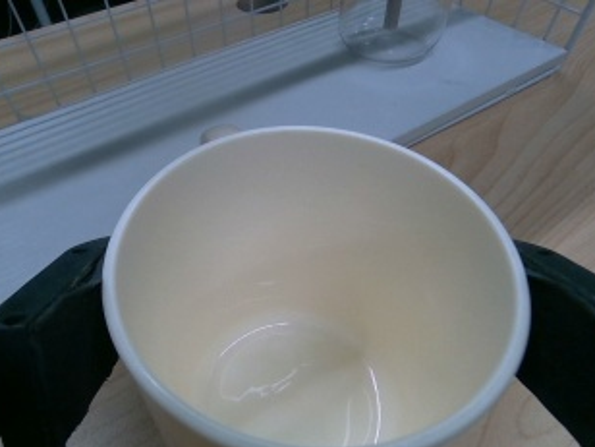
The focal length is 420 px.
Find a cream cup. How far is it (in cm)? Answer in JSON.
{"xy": [315, 312], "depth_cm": 14.5}
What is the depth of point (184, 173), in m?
0.094
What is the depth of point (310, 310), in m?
0.145
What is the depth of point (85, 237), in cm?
20.3
